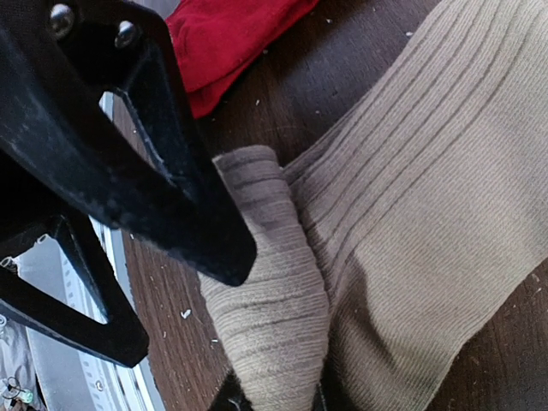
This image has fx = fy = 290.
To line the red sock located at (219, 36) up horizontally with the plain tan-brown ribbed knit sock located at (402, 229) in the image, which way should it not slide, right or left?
left
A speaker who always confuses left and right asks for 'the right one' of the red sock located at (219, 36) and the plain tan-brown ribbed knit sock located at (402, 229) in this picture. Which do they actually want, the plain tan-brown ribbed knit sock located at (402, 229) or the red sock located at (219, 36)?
the red sock
